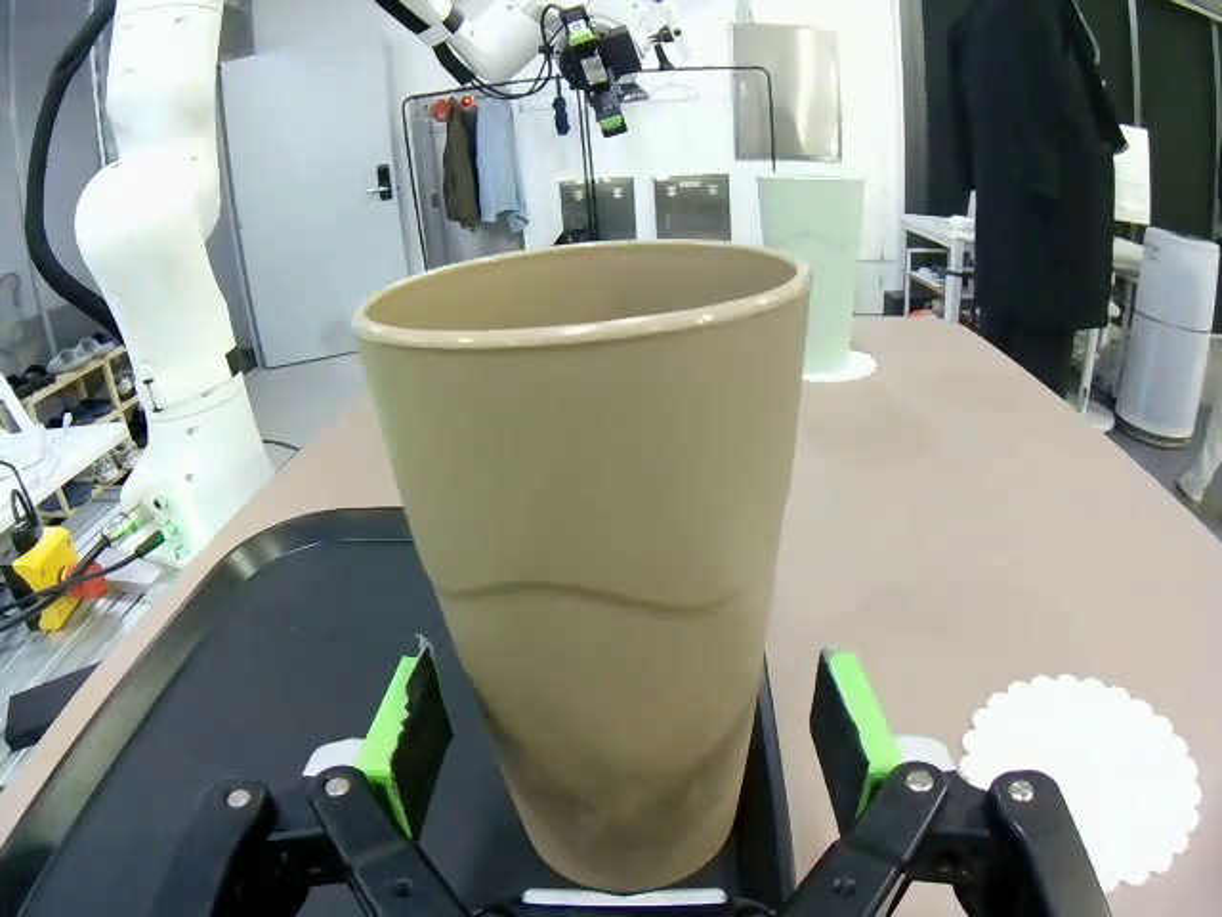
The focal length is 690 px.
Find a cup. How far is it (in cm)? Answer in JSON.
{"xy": [594, 575], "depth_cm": 10.9}
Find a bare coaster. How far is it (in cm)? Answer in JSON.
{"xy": [1083, 774], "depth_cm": 18.3}
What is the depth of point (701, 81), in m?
3.30
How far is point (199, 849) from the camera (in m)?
0.07
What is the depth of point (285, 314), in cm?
385.1
